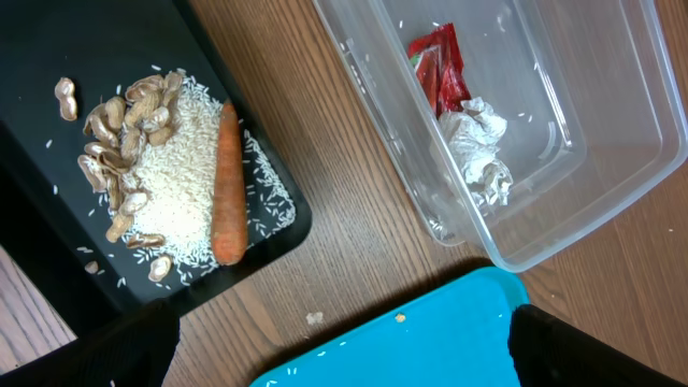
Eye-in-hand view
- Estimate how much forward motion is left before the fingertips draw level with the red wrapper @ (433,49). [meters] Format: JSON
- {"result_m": 0.24}
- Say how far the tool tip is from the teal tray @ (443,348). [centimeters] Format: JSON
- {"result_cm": 30}
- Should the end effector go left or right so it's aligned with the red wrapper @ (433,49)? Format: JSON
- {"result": "right"}
